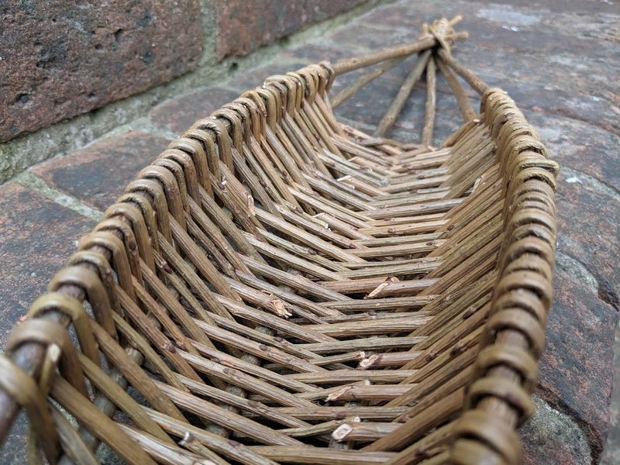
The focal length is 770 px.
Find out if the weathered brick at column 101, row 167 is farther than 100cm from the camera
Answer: no
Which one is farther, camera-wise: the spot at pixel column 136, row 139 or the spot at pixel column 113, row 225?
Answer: Comparing the spot at pixel column 136, row 139 with the spot at pixel column 113, row 225, the object at greater depth is the spot at pixel column 136, row 139.
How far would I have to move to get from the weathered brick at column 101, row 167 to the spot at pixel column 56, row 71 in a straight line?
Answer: The estimated distance from the spot at pixel column 56, row 71 to the weathered brick at column 101, row 167 is 7.8cm.
